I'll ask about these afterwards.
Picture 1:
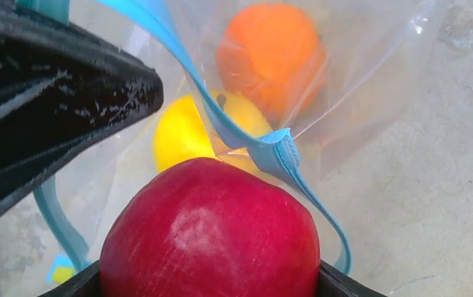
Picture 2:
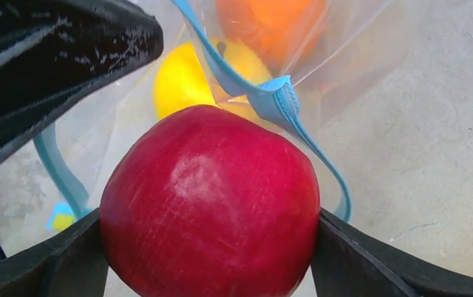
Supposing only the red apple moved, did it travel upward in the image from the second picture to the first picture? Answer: No.
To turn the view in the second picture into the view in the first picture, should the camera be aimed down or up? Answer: Up.
